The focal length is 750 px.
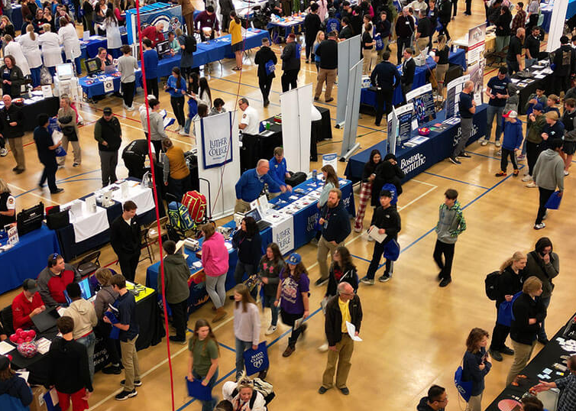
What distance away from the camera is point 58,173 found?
505 inches

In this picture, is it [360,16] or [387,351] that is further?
[360,16]

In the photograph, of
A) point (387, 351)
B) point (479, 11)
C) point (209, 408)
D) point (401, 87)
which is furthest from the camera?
point (479, 11)

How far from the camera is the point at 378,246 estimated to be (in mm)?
9573

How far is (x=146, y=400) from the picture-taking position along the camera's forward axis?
7976 mm

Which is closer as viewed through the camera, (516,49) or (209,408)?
(209,408)

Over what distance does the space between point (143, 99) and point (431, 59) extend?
6.14m

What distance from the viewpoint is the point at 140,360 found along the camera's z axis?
28.1 ft

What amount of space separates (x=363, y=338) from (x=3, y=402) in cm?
413

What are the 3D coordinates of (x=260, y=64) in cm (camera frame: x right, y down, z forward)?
(-55, -279, 1482)

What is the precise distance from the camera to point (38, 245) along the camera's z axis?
31.9 feet

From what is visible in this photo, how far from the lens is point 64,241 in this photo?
9964mm

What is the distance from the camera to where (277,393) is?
318 inches

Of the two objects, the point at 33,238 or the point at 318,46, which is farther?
the point at 318,46

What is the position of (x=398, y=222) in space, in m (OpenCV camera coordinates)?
(1.34, 0.20, 9.30)

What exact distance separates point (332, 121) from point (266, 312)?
21.0ft

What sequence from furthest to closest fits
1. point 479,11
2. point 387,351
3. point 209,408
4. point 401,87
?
point 479,11, point 401,87, point 387,351, point 209,408

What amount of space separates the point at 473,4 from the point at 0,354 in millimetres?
19562

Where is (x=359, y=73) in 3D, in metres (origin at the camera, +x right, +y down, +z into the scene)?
(1.24, -2.30, 13.16)

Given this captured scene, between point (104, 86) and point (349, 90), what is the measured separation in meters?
5.66

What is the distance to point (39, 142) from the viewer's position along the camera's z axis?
1116cm

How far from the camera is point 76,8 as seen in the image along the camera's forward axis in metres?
20.5

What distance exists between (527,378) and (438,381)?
1.23 meters
